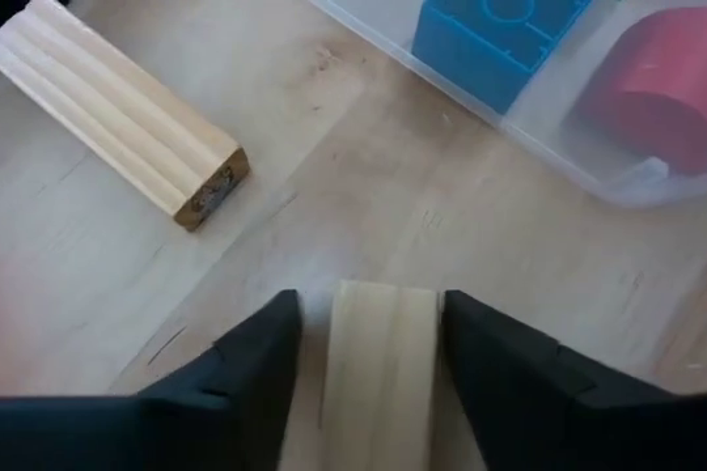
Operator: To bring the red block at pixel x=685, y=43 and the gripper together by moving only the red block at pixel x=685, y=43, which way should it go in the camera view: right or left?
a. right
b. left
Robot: b.
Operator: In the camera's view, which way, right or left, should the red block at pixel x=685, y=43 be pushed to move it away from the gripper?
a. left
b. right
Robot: b.
